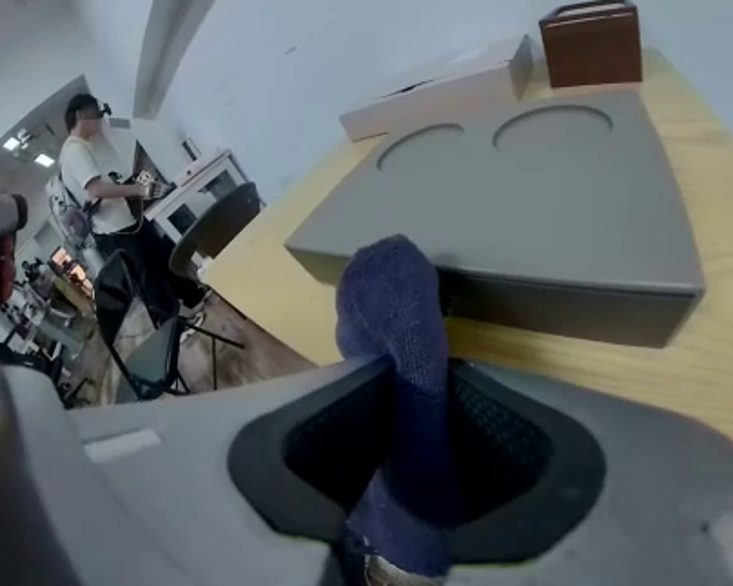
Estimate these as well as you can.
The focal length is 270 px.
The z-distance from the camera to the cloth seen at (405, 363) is 4.0 inches.
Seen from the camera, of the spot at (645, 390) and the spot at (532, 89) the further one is the spot at (532, 89).
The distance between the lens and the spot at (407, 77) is 15.9 inches.
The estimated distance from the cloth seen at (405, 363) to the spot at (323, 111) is 36.7 inches.
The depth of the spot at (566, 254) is 3.3 inches.
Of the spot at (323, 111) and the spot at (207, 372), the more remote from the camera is the spot at (207, 372).
